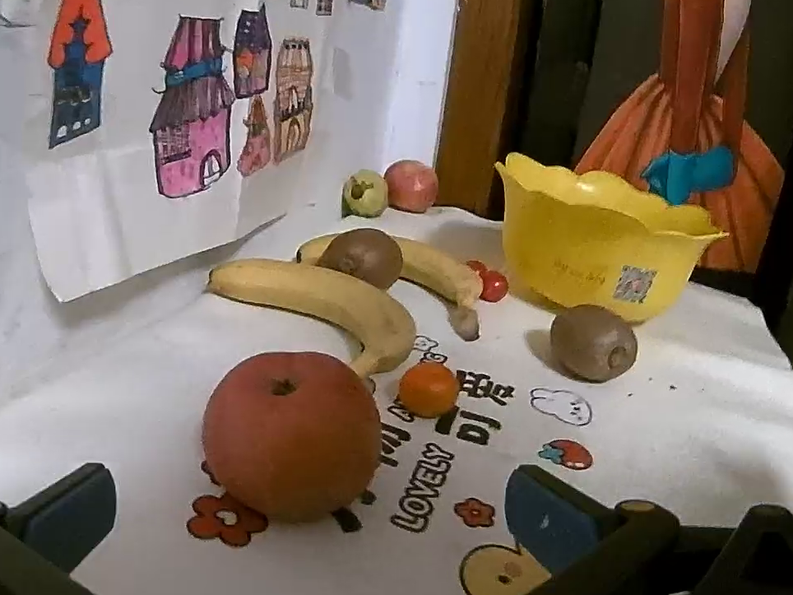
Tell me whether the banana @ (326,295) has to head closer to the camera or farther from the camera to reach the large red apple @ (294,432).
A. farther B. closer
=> B
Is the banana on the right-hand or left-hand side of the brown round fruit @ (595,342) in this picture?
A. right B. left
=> B
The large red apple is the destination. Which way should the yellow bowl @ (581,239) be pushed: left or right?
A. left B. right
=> A
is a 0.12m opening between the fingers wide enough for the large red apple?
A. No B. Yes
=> B
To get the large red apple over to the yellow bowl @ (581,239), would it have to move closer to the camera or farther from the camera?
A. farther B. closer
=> A
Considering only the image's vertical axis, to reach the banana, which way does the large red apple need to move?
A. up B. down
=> A
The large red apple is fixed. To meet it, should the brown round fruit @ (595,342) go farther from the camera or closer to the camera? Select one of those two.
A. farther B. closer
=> B
